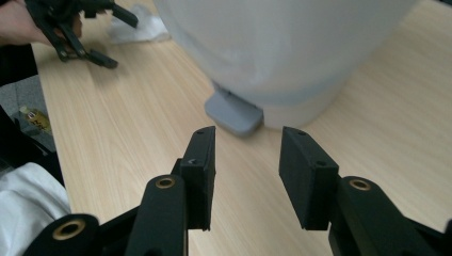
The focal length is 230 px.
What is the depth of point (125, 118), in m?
0.323
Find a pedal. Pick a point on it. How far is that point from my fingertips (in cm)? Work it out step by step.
Where the fingertips would meet: pixel (243, 141), depth ≈ 11.2 cm
Pedal: pixel (235, 113), depth ≈ 26.9 cm
Ahead = object depth - fingertip depth = 26.9 - 11.2 = 15.7 cm
Right of the fingertips ≈ 0.2 cm
Down from the fingertips ≈ -2.3 cm
Straight-line distance = √(ahead² + right² + down²) = √(15.7² + 0.2² + (-2.3)²) = 15.9 cm
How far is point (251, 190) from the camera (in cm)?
25.0
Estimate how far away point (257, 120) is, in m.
0.262
